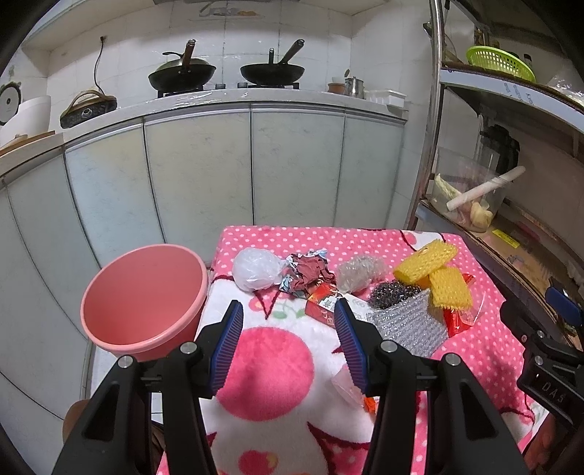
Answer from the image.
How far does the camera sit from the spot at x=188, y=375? 62 mm
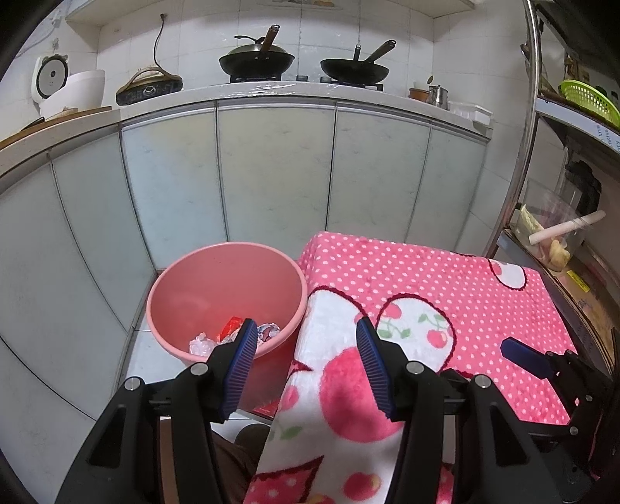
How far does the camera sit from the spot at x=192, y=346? 341 mm
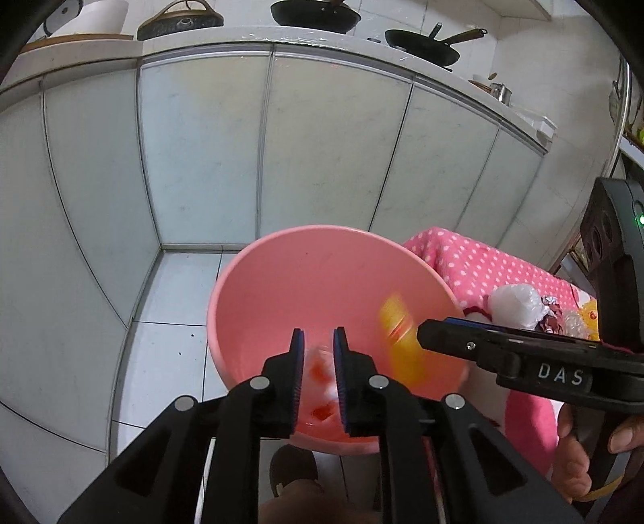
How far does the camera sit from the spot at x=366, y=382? 80 mm
